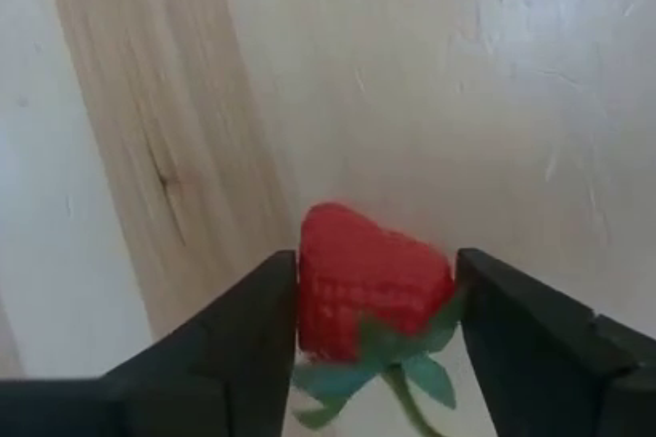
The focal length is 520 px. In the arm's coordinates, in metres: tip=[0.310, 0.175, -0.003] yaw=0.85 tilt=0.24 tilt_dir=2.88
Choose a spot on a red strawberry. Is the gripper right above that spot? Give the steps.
Red strawberry: at (367, 285)
Going straight down, the gripper lands at: (379, 267)
Offset right in the picture ≈ -0.002 m
Offset up in the picture ≈ -0.001 m
Picture right, in the arm's axes = (cos(yaw), sin(yaw)) = (cos(0.85), sin(0.85)) = (0.660, 0.751)
Picture up, in the arm's axes = (-sin(yaw), cos(yaw)) = (-0.751, 0.660)
Move = offset right * picture right + offset up * picture up = -0.002 * (0.660, 0.751) + (-0.001) * (-0.751, 0.660) = (-0.001, -0.002) m
New position = tip + move = (0.310, 0.175) + (-0.001, -0.002) = (0.309, 0.173) m
Length of the move = sqrt((-0.001)^2 + (-0.002)^2) = 0.002 m
Lined up (within 0.02 m)? 0.002 < 0.02, so yes
